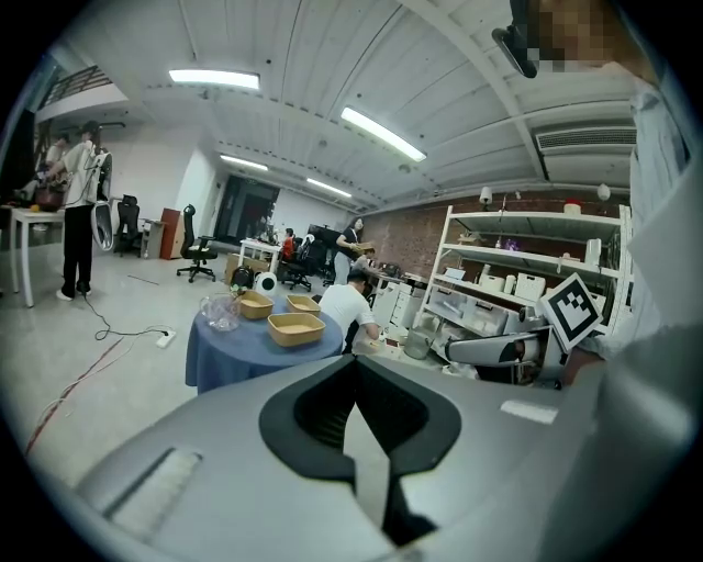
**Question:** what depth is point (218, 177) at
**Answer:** 3297 mm

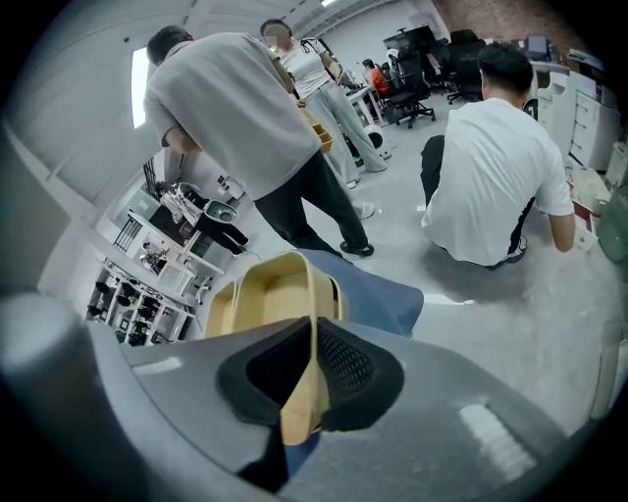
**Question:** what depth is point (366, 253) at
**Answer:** 942 mm

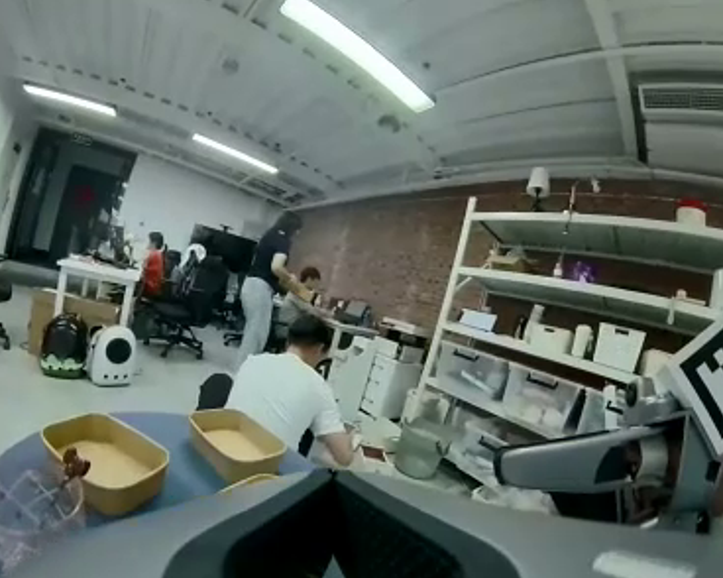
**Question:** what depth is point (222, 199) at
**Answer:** 4718 mm

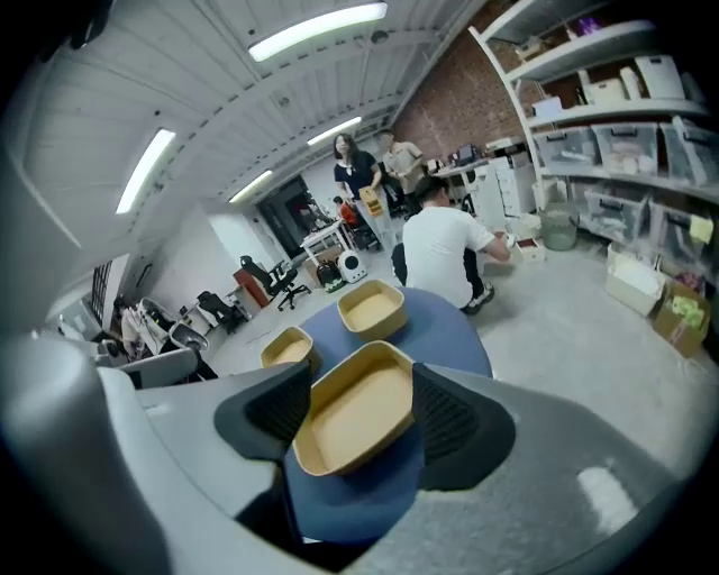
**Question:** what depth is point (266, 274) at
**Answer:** 2553 mm

